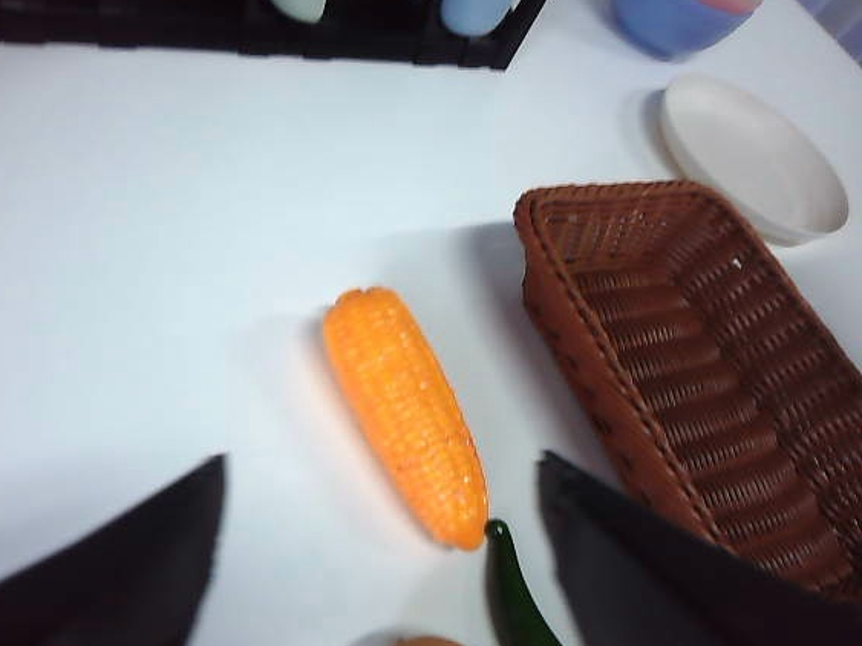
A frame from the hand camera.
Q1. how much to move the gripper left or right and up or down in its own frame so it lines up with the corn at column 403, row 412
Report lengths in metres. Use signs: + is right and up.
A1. 0.009, -0.074

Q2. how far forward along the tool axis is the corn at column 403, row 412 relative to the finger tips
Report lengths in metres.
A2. 0.173

